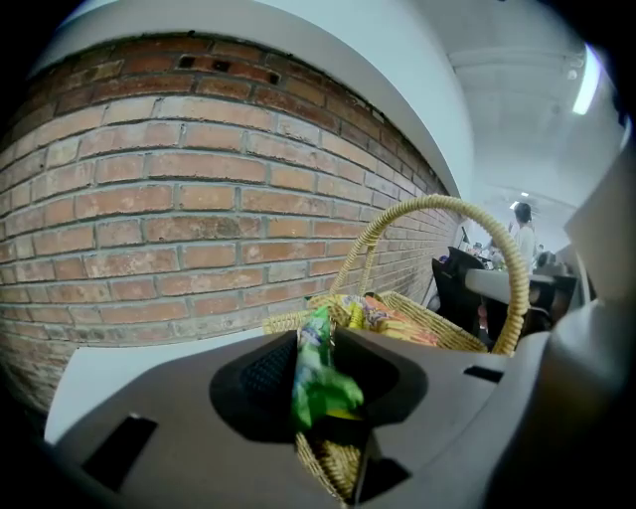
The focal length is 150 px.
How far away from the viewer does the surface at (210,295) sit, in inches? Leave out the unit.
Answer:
11.4
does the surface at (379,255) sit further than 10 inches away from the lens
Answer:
yes
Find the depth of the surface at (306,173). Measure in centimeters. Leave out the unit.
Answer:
33.4
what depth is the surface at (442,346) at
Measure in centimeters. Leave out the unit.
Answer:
13.3
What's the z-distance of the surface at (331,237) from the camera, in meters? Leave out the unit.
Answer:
0.437
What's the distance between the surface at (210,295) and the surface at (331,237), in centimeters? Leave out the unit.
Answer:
35.0
